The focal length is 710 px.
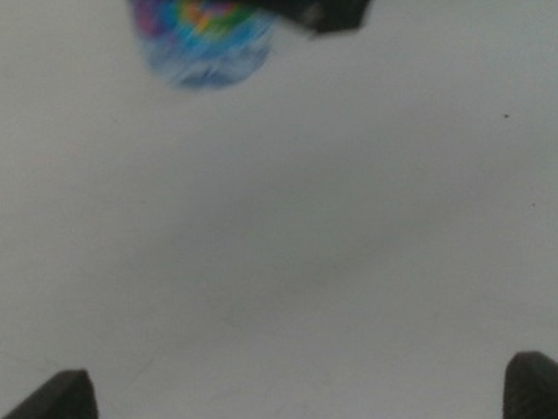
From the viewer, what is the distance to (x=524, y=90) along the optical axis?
0.463 metres

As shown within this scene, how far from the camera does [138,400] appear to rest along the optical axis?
324 mm

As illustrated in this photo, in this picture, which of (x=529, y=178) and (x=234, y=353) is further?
(x=529, y=178)

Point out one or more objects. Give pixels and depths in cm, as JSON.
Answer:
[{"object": "bottle", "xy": [196, 35], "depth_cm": 30.7}]

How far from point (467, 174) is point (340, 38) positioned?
0.148m

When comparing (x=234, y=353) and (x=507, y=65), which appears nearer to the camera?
(x=234, y=353)

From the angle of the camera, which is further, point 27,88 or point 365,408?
point 27,88

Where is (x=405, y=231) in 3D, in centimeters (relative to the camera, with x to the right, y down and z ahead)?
(6.9, 1.2, 38.9)

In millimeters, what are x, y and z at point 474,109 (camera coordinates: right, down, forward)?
(124, -64, 452)

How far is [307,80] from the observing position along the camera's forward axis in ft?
1.553

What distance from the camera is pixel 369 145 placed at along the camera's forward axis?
17.05 inches

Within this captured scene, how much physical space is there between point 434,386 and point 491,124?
0.187 m

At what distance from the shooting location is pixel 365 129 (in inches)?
17.42

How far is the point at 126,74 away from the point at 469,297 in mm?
268

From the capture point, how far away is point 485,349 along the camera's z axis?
0.341m

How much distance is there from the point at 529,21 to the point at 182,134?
264 mm

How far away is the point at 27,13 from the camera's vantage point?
0.523 metres

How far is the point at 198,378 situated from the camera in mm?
331
